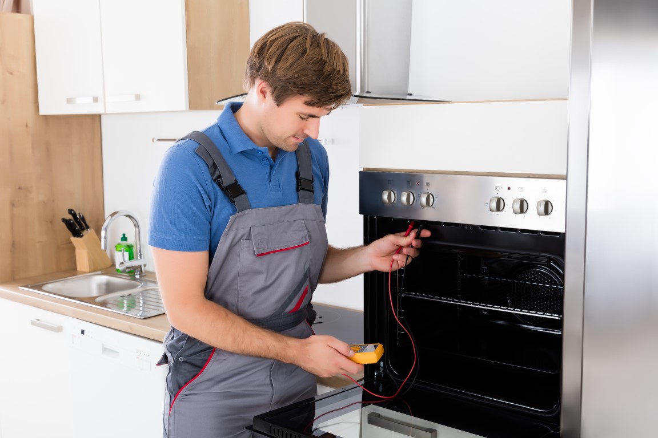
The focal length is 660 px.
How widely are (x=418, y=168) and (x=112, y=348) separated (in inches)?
50.5

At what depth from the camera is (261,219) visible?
1337 millimetres

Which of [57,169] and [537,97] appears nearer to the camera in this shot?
[537,97]

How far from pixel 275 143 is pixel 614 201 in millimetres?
641

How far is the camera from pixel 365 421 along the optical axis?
4.07 ft

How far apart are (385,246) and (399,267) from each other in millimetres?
50

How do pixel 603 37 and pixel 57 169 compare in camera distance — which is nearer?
pixel 603 37

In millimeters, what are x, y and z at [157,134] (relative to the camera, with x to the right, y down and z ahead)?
(-712, -350, 2742)

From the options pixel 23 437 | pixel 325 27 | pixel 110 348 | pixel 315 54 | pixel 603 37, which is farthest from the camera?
pixel 23 437

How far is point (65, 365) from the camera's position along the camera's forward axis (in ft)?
7.47

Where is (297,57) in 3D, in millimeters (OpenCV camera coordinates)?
(-58, -296, 1209)

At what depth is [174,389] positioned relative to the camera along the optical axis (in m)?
1.40

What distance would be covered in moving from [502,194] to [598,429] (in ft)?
1.37

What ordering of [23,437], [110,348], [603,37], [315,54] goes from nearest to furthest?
[603,37]
[315,54]
[110,348]
[23,437]

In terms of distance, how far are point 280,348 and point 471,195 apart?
476 millimetres

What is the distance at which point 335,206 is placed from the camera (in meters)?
2.25

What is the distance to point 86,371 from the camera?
2193 millimetres

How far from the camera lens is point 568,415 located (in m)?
1.07

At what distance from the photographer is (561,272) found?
1.28 meters

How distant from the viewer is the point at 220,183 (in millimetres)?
1293

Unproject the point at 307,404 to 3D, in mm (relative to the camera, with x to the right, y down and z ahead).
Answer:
(-43, 365, 1297)

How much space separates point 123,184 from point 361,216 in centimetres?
127
